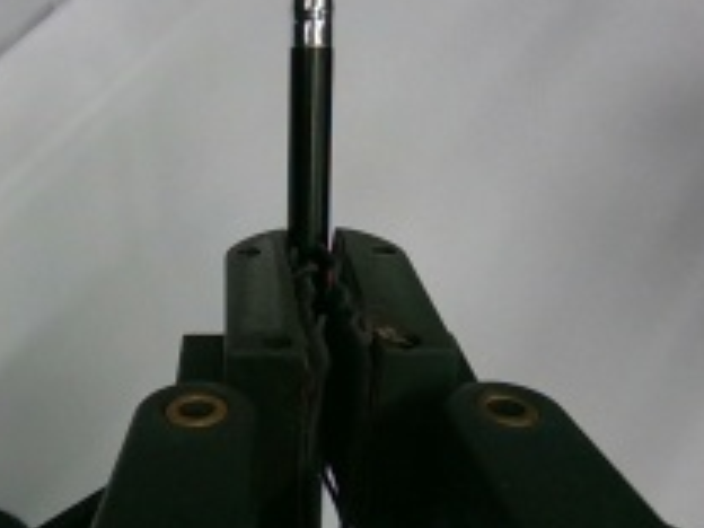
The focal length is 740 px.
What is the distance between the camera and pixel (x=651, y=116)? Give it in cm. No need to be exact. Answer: 29 cm
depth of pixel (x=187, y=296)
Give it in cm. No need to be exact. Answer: 21 cm
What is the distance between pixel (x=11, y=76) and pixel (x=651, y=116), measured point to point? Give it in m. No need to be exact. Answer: 0.23 m
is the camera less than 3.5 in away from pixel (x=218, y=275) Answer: no
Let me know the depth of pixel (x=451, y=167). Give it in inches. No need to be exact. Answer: 10 in
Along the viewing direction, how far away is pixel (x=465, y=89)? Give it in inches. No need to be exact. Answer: 11 in
